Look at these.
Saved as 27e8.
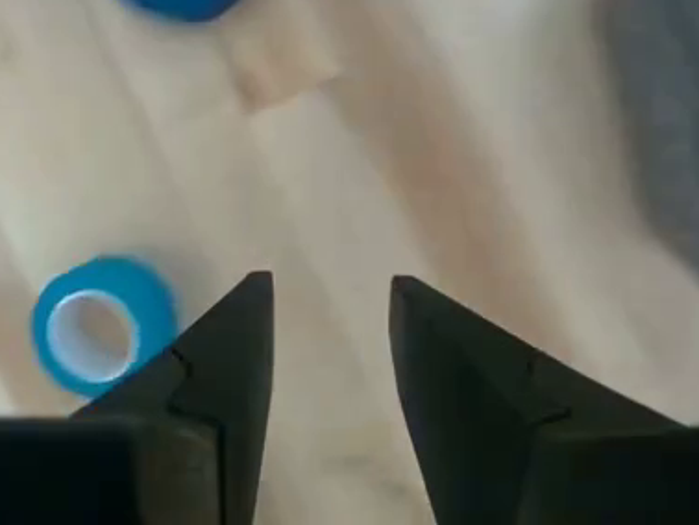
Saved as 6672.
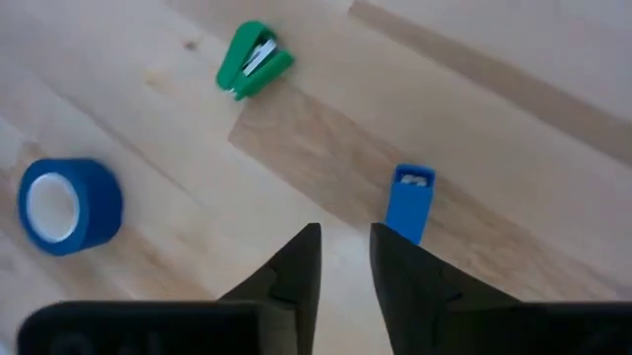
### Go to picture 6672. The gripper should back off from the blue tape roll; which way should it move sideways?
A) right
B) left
A) right

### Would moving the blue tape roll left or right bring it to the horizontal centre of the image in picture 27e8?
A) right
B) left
A) right

